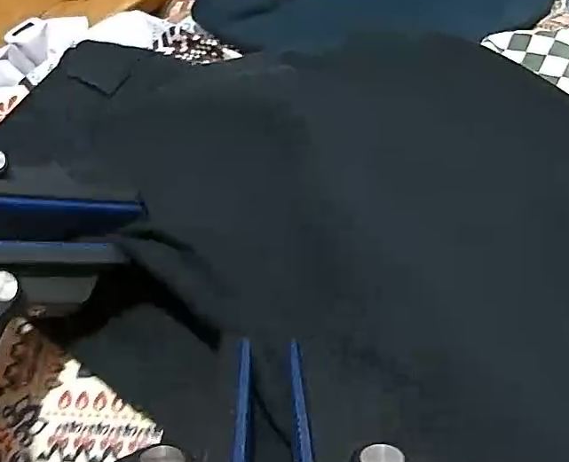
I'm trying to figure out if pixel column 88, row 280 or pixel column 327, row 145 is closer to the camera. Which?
pixel column 88, row 280
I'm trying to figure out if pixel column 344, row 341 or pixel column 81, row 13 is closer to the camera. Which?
pixel column 344, row 341
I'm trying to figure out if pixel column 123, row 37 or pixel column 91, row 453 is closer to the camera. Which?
pixel column 91, row 453
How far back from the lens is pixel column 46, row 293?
about 0.126 metres
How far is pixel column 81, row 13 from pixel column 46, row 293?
about 0.523 metres
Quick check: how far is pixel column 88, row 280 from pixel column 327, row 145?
about 0.097 metres
